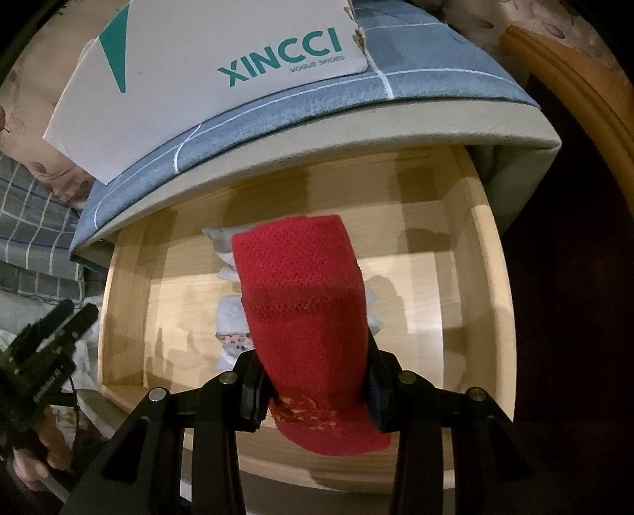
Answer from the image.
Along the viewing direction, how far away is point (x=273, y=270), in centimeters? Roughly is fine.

7 cm

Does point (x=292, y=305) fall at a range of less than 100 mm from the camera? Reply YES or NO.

YES

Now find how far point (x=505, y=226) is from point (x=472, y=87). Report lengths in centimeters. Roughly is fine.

12 cm

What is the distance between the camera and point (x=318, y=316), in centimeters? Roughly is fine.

8 cm

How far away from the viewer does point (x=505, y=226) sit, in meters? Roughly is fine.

0.16 m

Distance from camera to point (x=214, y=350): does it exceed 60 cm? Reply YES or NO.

NO

